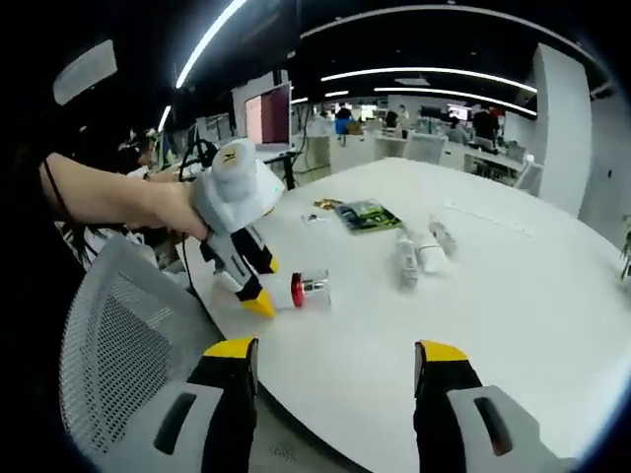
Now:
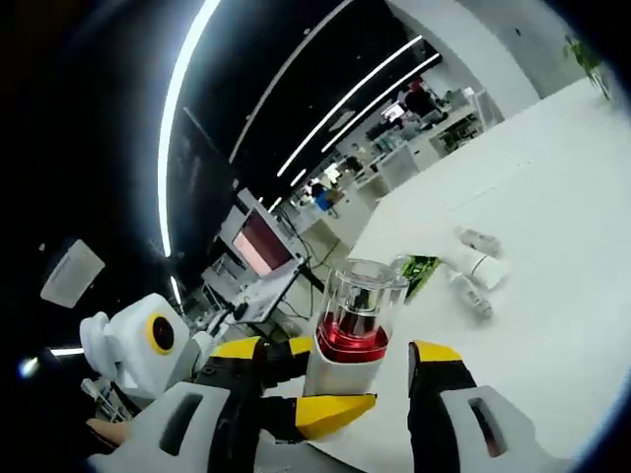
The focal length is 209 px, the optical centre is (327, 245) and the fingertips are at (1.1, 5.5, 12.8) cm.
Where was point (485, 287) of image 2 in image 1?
[423, 266]
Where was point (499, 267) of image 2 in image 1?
[444, 262]
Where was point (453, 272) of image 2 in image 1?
[405, 237]
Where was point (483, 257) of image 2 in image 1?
[436, 246]
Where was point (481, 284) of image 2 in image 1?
[421, 262]
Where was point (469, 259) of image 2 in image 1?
[424, 239]
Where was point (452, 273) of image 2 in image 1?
[404, 237]
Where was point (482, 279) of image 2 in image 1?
[424, 258]
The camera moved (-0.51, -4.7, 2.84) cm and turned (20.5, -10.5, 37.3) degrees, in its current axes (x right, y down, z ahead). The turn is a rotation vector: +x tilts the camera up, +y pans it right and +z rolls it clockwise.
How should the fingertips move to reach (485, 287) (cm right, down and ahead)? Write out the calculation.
In image 1: (423, 266)
Lens distortion: too large to triangulate
Depth ~ 22.4 cm
Right of the camera ~ 21.9 cm
Down from the camera ~ 5.8 cm
From the fingertips = (right, down, depth) - fingertips = (21.9, 5.8, 22.4) - (1.1, 5.5, 12.8) = (20.8, 0.3, 9.6) cm
If I closed now, would that point be between the fingertips? no
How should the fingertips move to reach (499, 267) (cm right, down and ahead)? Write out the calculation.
In image 1: (444, 262)
Lens distortion: too large to triangulate
Depth ~ 22.0 cm
Right of the camera ~ 24.4 cm
Down from the camera ~ 3.2 cm
From the fingertips = (right, down, depth) - fingertips = (24.4, 3.2, 22.0) - (1.1, 5.5, 12.8) = (23.3, -2.3, 9.2) cm
If I closed now, would that point be between the fingertips? no
